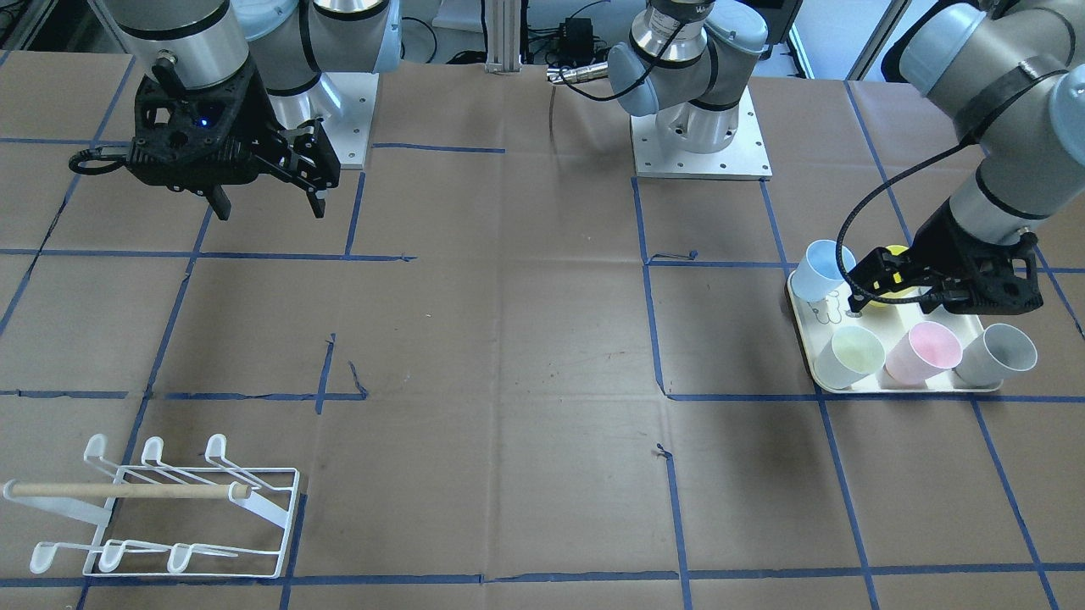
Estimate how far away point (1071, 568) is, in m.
0.773
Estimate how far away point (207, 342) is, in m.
0.871
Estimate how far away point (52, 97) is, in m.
1.104
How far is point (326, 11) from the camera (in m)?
0.881
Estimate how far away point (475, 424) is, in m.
0.829
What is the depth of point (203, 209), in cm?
99.2
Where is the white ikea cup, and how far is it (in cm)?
(853, 353), 84.9 cm
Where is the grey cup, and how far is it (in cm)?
(1002, 350), 88.7 cm
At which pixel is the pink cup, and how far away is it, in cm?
(928, 347), 84.3 cm
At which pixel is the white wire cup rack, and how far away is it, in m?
(157, 518), 0.747 m
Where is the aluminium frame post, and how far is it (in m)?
(503, 16), 1.091 m
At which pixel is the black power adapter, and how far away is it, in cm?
(580, 40), 226.9 cm
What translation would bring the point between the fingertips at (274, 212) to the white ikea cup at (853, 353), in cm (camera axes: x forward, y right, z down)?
25.6, 71.5, 16.1
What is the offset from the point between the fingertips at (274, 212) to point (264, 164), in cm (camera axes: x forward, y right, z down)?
-7.8, 2.7, -2.9
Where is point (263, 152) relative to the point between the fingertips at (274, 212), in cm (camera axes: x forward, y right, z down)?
-7.9, 2.6, -3.9
